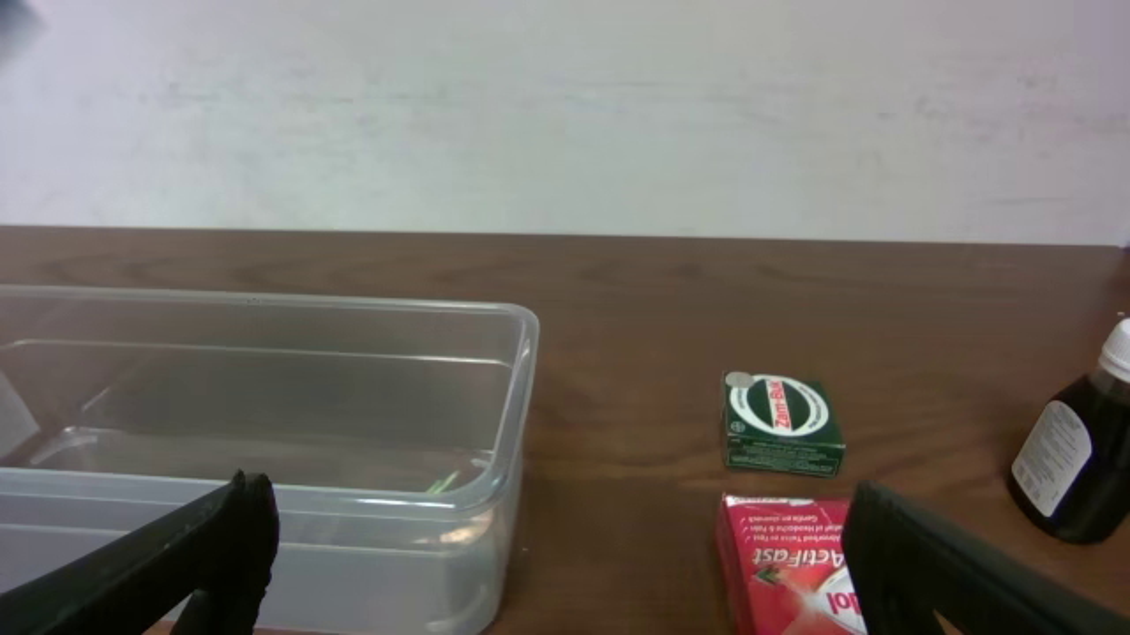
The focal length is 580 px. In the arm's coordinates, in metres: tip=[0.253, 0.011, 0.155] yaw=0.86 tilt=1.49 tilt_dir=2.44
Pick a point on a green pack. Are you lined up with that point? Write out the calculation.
Green pack: at (779, 420)
Spot straight below the gripper: below the image
Offset right in the image: about 0.115 m
Offset up in the image: about 0.186 m
Image right, in the arm's axes = (cos(yaw), sin(yaw)) = (cos(0.86), sin(0.86)) = (0.652, 0.758)
Image up, in the arm's axes = (-sin(yaw), cos(yaw)) = (-0.758, 0.652)
Move = offset right * image right + offset up * image up = 0.115 * (0.652, 0.758) + 0.186 * (-0.758, 0.652) = (-0.066, 0.208) m
New position = tip + move = (0.253, 0.011) + (-0.066, 0.208) = (0.187, 0.219) m
Length of the move = sqrt((-0.066)^2 + 0.208^2) = 0.218 m
Lined up (within 0.02 m)? 0.218 >= 0.02, so no
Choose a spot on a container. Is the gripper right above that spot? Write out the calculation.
Container: at (355, 395)
Spot straight below the gripper: below the image
Offset right in the image: about -0.124 m
Offset up in the image: about 0.193 m
Image right, in the arm's axes = (cos(yaw), sin(yaw)) = (cos(0.86), sin(0.86)) = (0.652, 0.758)
Image up, in the arm's axes = (-sin(yaw), cos(yaw)) = (-0.758, 0.652)
Move = offset right * image right + offset up * image up = -0.124 * (0.652, 0.758) + 0.193 * (-0.758, 0.652) = (-0.227, 0.032) m
New position = tip + move = (0.253, 0.011) + (-0.227, 0.032) = (0.026, 0.043) m
Length of the move = sqrt((-0.227)^2 + 0.032^2) = 0.229 m
Lined up (within 0.02 m)? 0.229 >= 0.02, so no
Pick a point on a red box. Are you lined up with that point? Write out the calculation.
Red box: at (790, 590)
Spot straight below the gripper: below the image
Offset right in the image: about 0.084 m
Offset up in the image: about 0.077 m
Image right, in the arm's axes = (cos(yaw), sin(yaw)) = (cos(0.86), sin(0.86)) = (0.652, 0.758)
Image up, in the arm's axes = (-sin(yaw), cos(yaw)) = (-0.758, 0.652)
Move = offset right * image right + offset up * image up = 0.084 * (0.652, 0.758) + 0.077 * (-0.758, 0.652) = (-0.004, 0.114) m
New position = tip + move = (0.253, 0.011) + (-0.004, 0.114) = (0.249, 0.125) m
Length of the move = sqrt((-0.004)^2 + 0.114^2) = 0.114 m
Lined up (within 0.02 m)? 0.114 >= 0.02, so no
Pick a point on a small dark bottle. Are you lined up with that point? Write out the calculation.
Small dark bottle: at (1069, 478)
Spot straight below the gripper: below the image
Offset right in the image: about 0.236 m
Offset up in the image: about 0.135 m
Image right, in the arm's axes = (cos(yaw), sin(yaw)) = (cos(0.86), sin(0.86)) = (0.652, 0.758)
Image up, in the arm's axes = (-sin(yaw), cos(yaw)) = (-0.758, 0.652)
Move = offset right * image right + offset up * image up = 0.236 * (0.652, 0.758) + 0.135 * (-0.758, 0.652) = (0.052, 0.267) m
New position = tip + move = (0.253, 0.011) + (0.052, 0.267) = (0.305, 0.278) m
Length of the move = sqrt(0.052^2 + 0.267^2) = 0.272 m
Lined up (within 0.02 m)? 0.272 >= 0.02, so no
